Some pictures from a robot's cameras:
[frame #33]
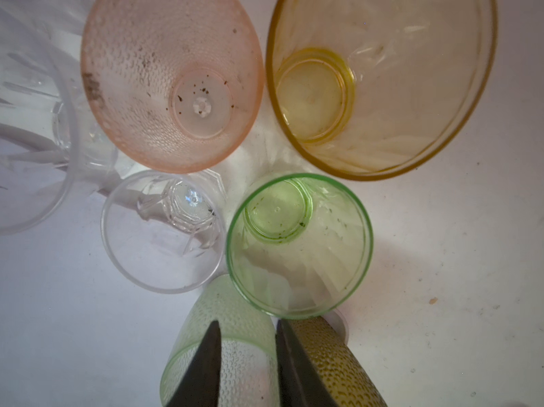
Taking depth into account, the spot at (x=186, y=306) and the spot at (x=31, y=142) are 173 millimeters apart.
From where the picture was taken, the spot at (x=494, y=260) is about 230 millimeters away.
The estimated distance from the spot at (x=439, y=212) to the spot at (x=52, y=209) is 317 millimeters.
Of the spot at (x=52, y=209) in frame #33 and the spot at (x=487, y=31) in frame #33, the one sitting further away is the spot at (x=52, y=209) in frame #33.
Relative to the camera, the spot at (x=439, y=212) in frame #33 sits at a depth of 211 millimeters.
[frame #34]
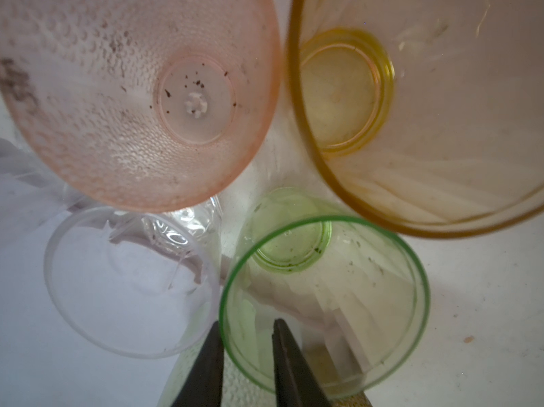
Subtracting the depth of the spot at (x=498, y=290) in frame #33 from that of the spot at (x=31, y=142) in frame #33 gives -89 millimeters.
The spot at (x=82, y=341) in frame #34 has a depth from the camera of 161 millimeters.
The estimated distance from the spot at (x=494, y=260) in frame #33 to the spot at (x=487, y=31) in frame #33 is 213 millimeters.
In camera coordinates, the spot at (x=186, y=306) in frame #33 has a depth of 198 millimeters.
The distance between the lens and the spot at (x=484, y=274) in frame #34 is 184 millimeters.
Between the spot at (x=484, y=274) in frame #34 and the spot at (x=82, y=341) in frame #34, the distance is 304 millimeters.
